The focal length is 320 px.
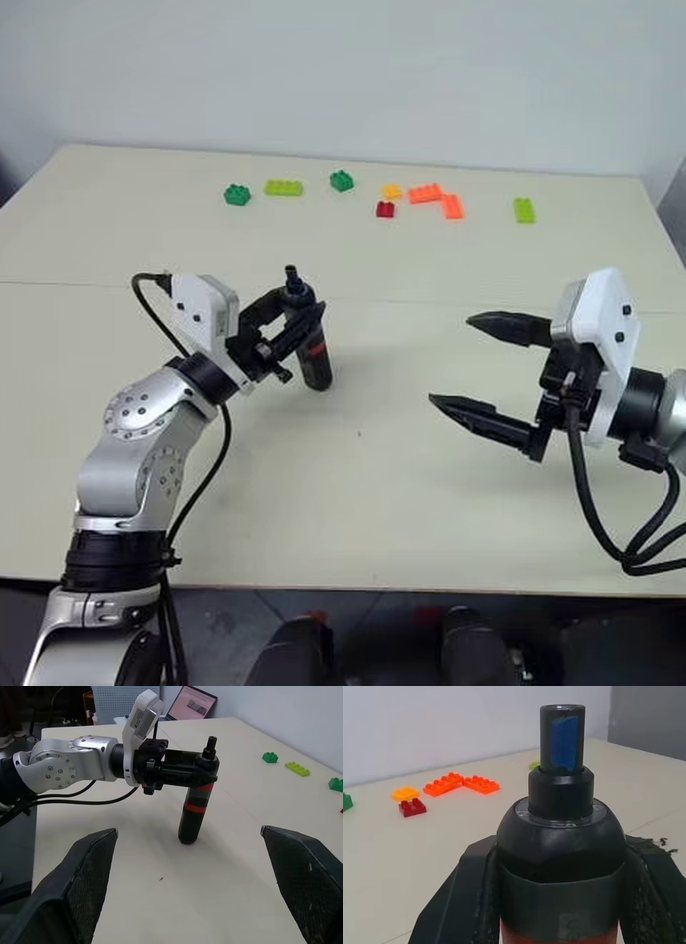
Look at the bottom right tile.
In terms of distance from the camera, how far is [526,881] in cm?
7.3

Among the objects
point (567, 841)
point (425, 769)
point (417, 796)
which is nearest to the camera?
point (567, 841)

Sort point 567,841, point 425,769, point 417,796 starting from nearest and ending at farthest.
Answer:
point 567,841
point 417,796
point 425,769

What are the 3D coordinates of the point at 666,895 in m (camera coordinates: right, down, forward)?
(0.031, 0.016, 0.063)

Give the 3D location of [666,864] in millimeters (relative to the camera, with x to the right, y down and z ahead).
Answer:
(34, 11, 70)

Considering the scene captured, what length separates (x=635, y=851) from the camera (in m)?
0.076

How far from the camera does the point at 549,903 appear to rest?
0.240ft

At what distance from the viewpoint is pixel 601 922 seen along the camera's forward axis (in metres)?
0.077

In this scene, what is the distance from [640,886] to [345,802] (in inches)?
19.24

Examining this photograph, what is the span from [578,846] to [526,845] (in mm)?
12

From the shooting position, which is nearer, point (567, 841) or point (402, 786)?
point (567, 841)

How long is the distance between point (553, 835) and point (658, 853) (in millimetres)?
26

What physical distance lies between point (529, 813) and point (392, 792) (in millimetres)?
504

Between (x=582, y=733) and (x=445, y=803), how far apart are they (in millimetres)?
434

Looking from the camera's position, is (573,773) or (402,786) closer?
(573,773)

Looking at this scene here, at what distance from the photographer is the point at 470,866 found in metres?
0.075

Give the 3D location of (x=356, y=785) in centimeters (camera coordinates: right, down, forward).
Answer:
(-27.6, -5.2, 56.8)

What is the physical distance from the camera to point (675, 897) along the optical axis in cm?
6.3

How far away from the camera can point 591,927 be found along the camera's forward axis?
76 millimetres

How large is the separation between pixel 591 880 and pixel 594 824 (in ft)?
0.042

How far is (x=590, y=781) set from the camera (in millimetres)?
75

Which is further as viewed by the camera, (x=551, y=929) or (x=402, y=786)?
(x=402, y=786)

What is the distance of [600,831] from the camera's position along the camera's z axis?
7.2 centimetres
